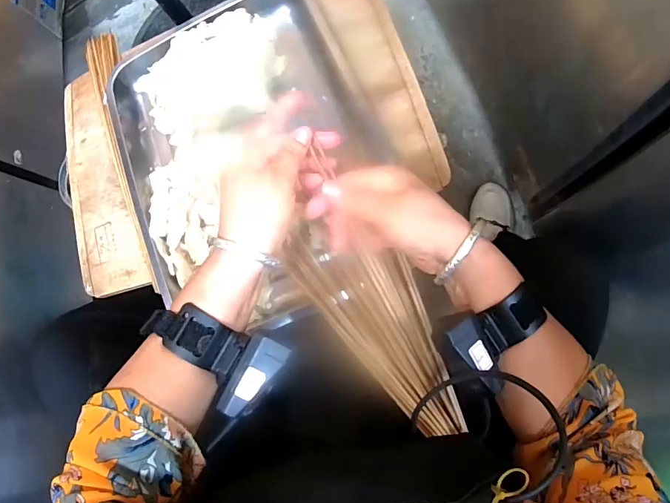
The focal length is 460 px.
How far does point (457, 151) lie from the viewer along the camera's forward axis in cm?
85.9

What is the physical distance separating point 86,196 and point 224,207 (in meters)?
0.354

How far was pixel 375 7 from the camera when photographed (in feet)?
1.692

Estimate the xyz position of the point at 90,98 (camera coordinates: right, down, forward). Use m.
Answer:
(-0.359, -0.217, 0.571)

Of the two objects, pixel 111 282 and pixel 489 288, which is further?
pixel 111 282

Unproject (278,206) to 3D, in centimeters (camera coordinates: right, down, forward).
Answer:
(-4.0, -3.2, 32.0)

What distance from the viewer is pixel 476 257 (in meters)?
0.323

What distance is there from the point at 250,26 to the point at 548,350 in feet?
1.513

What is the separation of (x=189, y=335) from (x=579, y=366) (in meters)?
0.291

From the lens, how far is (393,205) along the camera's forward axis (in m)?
0.338

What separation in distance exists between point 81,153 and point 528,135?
2.051ft

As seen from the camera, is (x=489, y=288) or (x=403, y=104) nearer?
(x=489, y=288)

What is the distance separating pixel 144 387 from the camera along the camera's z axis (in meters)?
0.279

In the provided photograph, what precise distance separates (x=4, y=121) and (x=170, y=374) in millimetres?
642

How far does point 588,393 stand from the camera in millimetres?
301

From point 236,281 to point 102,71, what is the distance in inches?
17.40

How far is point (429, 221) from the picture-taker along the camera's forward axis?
0.333 metres

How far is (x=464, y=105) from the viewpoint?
86.8cm

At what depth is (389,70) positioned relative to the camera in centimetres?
50.5

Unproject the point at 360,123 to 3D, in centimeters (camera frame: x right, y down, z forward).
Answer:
(2.9, -14.4, 50.4)
